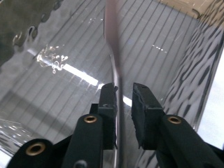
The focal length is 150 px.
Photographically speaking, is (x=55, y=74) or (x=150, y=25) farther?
(x=150, y=25)

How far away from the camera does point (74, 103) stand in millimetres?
158

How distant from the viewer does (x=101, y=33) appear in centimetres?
19.0

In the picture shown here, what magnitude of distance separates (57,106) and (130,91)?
0.080 m

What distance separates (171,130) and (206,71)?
6.5cm

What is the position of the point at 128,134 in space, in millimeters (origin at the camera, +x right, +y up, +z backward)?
(16, -50, -152)

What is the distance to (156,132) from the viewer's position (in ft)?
0.240

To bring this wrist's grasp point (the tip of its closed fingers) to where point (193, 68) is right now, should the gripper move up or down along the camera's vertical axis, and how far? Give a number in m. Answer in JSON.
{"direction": "up", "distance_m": 0.020}

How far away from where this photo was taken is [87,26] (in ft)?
0.627

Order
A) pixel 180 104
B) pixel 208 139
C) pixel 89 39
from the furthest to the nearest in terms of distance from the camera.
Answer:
1. pixel 89 39
2. pixel 208 139
3. pixel 180 104

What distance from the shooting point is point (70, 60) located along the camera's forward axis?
0.569ft

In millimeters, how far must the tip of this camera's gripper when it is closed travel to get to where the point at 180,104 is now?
48

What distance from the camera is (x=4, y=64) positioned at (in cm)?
13.3

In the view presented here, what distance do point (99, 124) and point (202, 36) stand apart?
0.148 m

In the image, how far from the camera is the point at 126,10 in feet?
0.675

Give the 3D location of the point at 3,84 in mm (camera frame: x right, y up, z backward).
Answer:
(-107, 0, -145)

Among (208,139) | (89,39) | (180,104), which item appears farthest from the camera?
(89,39)

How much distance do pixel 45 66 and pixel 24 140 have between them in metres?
0.078

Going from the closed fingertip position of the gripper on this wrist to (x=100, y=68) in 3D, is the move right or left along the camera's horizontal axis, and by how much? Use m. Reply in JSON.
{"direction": "left", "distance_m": 0.019}

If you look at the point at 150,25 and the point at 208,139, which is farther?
the point at 150,25

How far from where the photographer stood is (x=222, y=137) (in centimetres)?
15.8

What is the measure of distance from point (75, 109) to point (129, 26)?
0.124 meters

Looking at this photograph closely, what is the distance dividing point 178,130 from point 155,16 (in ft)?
0.607

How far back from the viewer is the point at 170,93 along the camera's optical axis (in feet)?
0.531

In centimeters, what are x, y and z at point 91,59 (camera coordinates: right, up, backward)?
(-2.4, 2.9, -17.7)

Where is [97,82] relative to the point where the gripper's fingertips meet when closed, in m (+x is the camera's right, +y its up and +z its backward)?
(-0.022, 0.008, -0.056)

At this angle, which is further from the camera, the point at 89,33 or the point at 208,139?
the point at 89,33
